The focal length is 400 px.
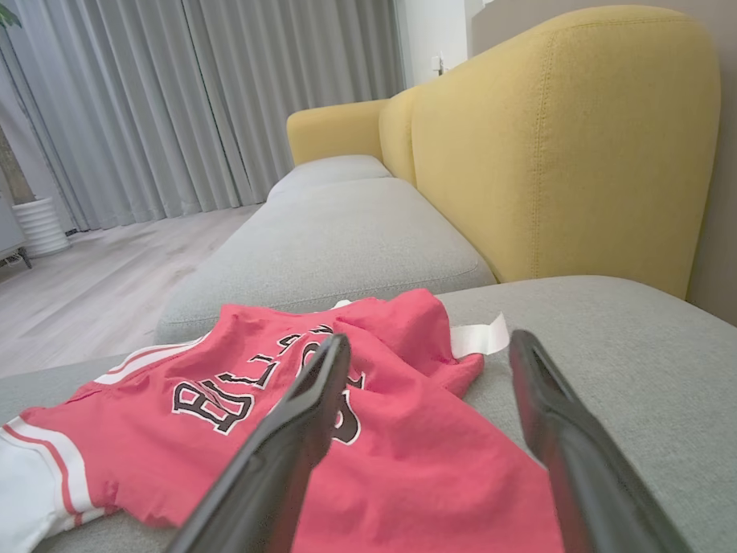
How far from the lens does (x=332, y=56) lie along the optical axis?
10.903ft

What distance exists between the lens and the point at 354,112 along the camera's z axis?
266.5cm

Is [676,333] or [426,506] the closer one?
[426,506]

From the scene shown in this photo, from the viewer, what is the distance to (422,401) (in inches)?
8.25

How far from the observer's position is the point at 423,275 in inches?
24.57

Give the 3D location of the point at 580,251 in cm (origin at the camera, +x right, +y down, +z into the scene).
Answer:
(31.3, -3.9, 55.5)

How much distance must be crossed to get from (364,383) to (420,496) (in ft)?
0.274

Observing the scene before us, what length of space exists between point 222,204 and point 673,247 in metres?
3.582

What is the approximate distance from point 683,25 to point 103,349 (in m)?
1.649

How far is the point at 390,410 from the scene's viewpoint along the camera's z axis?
0.219m

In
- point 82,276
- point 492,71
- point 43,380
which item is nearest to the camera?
point 43,380

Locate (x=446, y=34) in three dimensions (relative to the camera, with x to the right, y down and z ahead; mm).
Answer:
(366, -1126, 1901)

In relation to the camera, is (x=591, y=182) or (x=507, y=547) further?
(x=591, y=182)

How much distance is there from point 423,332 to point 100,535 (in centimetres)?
22.4

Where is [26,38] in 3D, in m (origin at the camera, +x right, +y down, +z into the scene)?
(-2.435, -1.702, 3.189)

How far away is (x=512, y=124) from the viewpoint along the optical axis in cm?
56.4

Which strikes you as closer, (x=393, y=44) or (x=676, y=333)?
(x=676, y=333)

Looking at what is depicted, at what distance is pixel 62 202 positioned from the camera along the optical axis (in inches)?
139.68

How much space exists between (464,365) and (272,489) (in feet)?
0.751

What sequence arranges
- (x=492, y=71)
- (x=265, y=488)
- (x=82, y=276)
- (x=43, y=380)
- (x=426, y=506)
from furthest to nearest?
1. (x=82, y=276)
2. (x=492, y=71)
3. (x=43, y=380)
4. (x=426, y=506)
5. (x=265, y=488)

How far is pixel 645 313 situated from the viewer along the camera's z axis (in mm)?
350

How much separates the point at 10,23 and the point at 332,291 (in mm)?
3229

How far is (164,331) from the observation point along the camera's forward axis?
630mm
